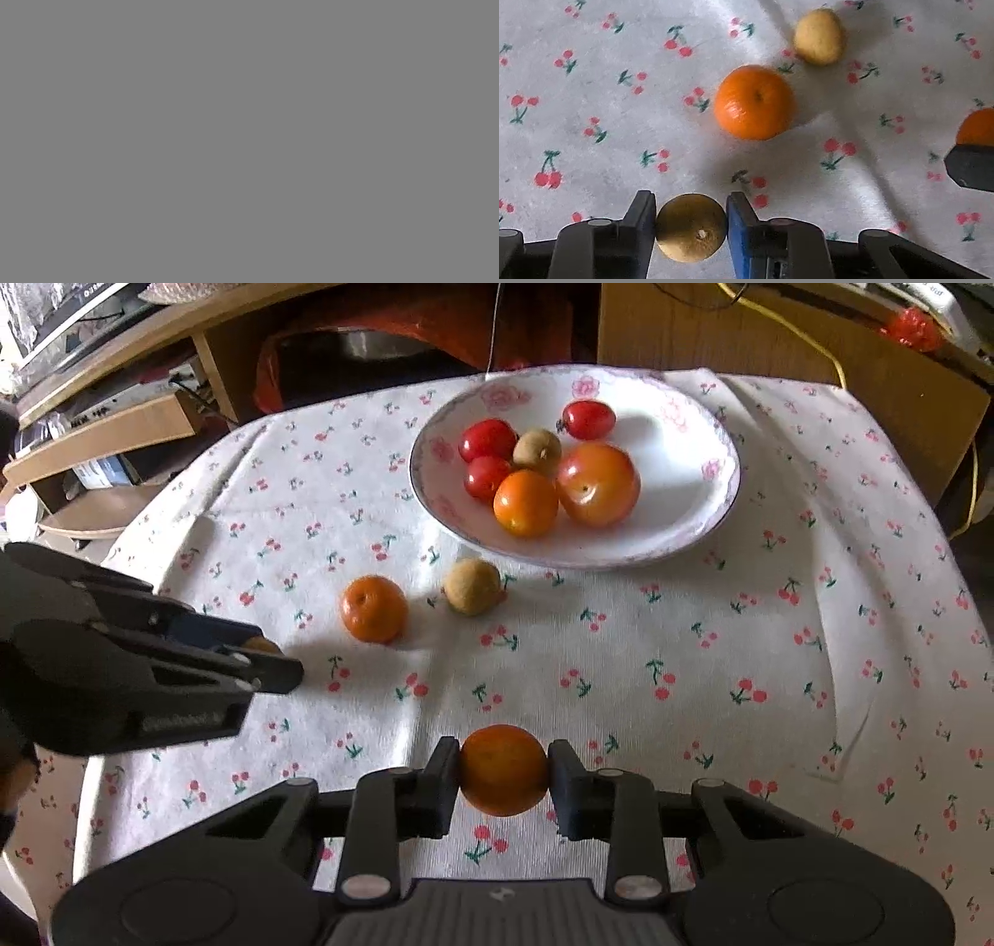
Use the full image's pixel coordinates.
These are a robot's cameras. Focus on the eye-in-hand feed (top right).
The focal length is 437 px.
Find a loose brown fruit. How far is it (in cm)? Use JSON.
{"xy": [819, 36], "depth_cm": 18.6}
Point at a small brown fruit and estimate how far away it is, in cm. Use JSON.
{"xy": [691, 227], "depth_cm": 13.5}
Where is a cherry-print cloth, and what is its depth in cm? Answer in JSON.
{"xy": [508, 58], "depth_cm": 20.4}
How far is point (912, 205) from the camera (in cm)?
17.2
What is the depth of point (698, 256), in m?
0.137
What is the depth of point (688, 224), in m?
0.136
